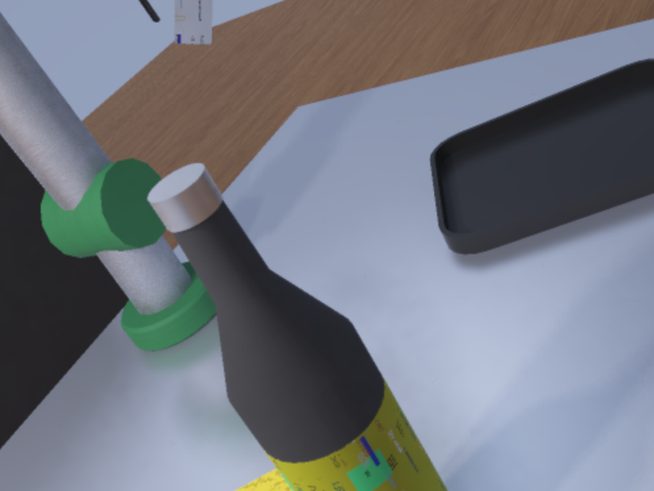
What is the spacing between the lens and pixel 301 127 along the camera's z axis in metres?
1.225

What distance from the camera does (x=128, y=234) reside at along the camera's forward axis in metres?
0.791

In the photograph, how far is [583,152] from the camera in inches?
31.45

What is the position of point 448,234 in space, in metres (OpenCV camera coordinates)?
(0.114, -0.010, 0.753)

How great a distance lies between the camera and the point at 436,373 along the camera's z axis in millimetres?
635

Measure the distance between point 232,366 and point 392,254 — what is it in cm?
44.3

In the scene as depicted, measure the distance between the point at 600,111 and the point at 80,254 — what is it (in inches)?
22.67

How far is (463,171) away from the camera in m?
0.875

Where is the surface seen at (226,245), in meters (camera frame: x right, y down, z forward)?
(-0.046, 0.000, 0.357)

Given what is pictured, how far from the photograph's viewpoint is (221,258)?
0.357 m

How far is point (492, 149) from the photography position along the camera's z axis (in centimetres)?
88.6

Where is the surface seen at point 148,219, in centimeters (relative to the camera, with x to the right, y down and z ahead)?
(-18.9, -2.8, 81.5)

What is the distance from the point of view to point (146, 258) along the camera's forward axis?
0.833 m

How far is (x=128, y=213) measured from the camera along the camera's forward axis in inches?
31.25
